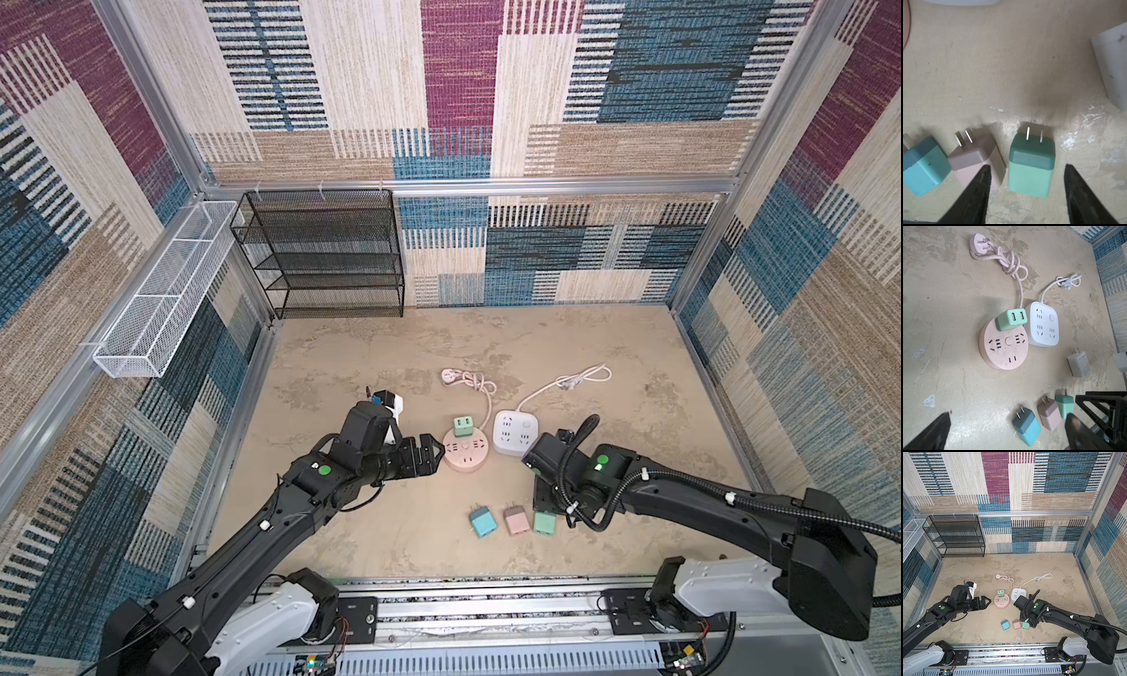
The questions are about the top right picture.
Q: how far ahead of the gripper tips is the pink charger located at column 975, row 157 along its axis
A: About 3.5 cm.
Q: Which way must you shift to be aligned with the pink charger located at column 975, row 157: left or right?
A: Left.
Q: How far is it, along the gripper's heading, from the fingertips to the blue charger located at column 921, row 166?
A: About 3.9 cm.
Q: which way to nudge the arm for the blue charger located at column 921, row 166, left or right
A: Left.
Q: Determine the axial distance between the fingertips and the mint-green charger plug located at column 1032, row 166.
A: About 2.5 cm.
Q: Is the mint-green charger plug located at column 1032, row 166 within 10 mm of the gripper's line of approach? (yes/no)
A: No.
